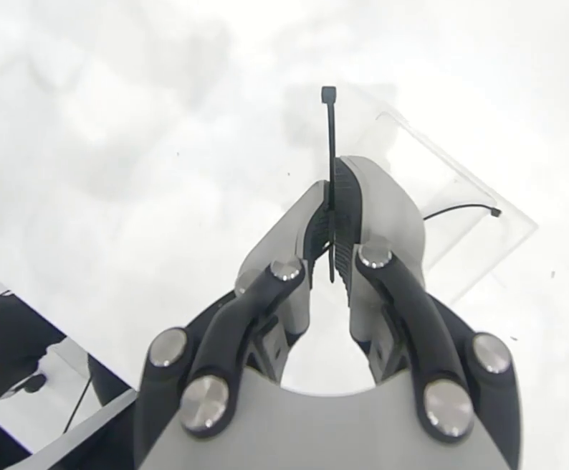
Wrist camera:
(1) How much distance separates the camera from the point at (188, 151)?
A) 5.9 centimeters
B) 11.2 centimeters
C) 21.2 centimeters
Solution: C
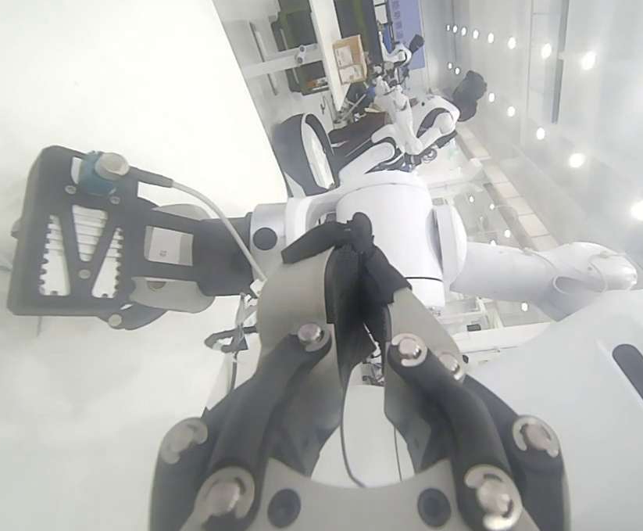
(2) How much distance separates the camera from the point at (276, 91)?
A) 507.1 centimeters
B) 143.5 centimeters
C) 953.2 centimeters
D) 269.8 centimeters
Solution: D
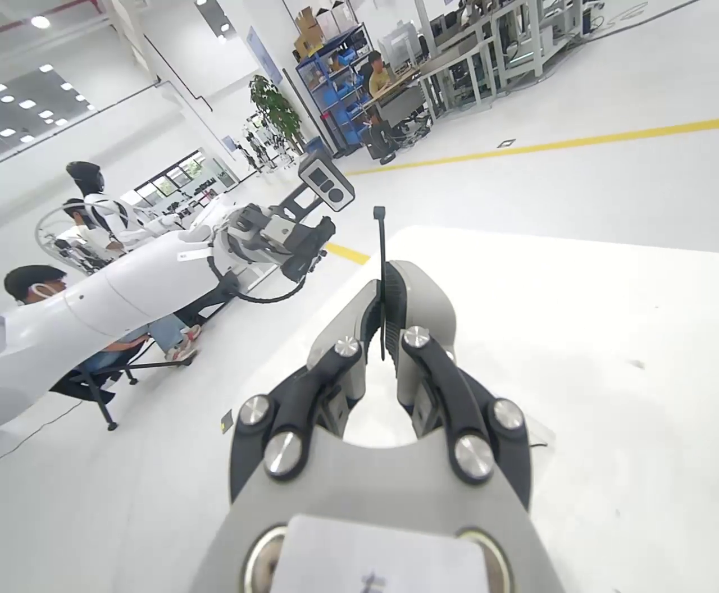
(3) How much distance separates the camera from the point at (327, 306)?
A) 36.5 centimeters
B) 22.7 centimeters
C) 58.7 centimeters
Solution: C
